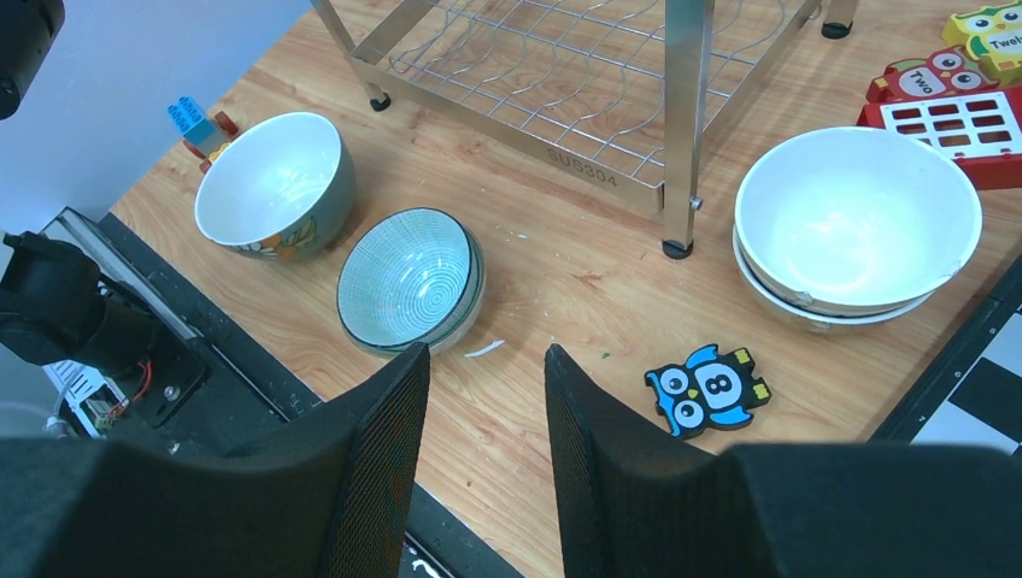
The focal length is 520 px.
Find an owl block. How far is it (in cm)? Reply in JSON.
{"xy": [708, 390], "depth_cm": 33.5}
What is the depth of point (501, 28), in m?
0.595
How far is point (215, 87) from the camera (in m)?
0.745
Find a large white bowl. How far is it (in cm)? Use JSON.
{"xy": [861, 211], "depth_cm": 32.1}
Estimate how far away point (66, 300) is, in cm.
41.4
